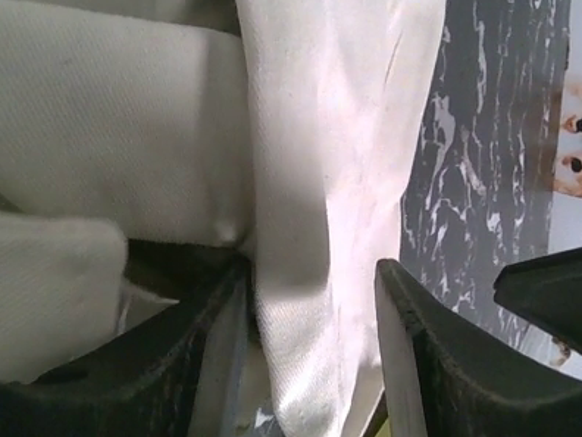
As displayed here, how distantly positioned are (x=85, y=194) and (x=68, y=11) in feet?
0.108

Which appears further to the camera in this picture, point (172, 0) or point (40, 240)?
point (172, 0)

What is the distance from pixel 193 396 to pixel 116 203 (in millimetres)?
46

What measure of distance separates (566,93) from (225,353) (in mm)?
558

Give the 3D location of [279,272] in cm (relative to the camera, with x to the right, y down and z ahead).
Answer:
(-0.3, 1.3, 13.8)

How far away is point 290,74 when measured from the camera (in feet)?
0.414

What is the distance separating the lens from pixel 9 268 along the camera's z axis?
0.093 meters

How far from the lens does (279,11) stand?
0.122m

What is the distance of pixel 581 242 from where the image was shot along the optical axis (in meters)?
0.640

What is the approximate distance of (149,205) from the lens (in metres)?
0.118

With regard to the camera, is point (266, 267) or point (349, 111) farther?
point (349, 111)

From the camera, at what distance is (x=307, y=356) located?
148 millimetres

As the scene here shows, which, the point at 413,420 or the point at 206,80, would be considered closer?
the point at 413,420

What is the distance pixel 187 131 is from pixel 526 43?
324mm

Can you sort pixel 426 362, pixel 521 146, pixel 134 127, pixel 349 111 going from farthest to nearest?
pixel 521 146 → pixel 349 111 → pixel 134 127 → pixel 426 362

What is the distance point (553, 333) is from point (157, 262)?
0.181m

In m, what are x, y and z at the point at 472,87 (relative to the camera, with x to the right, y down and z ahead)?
(0.097, -0.070, 0.303)

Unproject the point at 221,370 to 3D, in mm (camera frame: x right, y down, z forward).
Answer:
(-12, 27, 104)

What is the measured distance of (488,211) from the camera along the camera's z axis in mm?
381

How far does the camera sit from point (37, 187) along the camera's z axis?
0.102 metres

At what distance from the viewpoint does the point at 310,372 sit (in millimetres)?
150

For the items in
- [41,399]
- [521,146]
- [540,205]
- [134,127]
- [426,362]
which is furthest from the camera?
[540,205]

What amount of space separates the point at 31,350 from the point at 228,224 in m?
0.049
